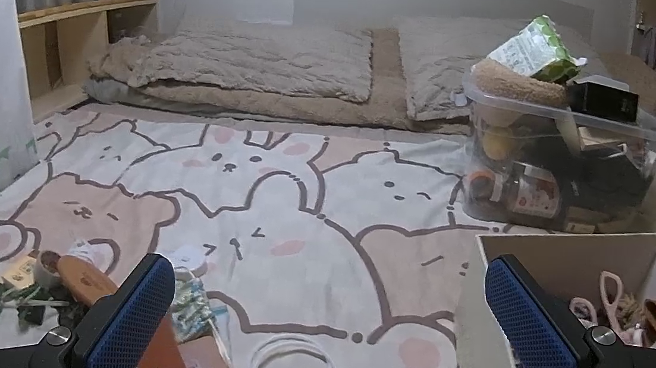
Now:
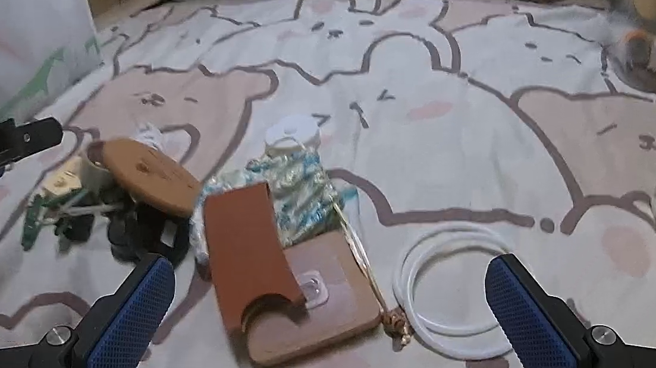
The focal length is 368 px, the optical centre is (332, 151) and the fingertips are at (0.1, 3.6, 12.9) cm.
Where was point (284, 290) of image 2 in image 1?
out of view
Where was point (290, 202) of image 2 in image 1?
[182, 314]
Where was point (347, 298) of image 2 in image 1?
out of view
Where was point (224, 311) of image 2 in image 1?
out of view
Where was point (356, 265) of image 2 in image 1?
[221, 358]
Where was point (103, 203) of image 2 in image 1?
[52, 298]
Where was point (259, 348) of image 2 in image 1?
out of view
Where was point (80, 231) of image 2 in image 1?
[35, 317]
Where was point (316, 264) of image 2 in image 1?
[197, 355]
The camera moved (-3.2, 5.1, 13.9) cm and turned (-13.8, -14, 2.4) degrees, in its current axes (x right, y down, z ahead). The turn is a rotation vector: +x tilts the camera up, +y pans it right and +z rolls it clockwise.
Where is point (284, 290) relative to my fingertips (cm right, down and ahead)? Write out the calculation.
Match in image 1: out of view, so can't triangulate
Estimated depth ≈ 18.0 cm
Right of the camera ≈ -2.5 cm
Down from the camera ≈ 7.2 cm
Offset = (right, down, depth) - fingertips = (-2.5, 7.2, 18.0) - (0.1, 3.6, 12.9) = (-2.6, 3.6, 5.1) cm
Would the fingertips close on that exact spot? no
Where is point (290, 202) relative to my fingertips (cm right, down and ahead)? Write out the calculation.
Match in image 1: (182, 314)
Lens distortion: too large to triangulate
Estimated depth ≈ 24.5 cm
Right of the camera = (x - centre x) · depth / focal length = (290 - 332) · 24.5 / 368 = -2.8 cm
Down from the camera = (y - centre y) · depth / focal length = (202 - 151) · 24.5 / 368 = 3.4 cm
Offset = (right, down, depth) - fingertips = (-2.8, 3.4, 24.5) - (0.1, 3.6, 12.9) = (-2.9, -0.2, 11.6) cm
Would the fingertips close on that exact spot? no
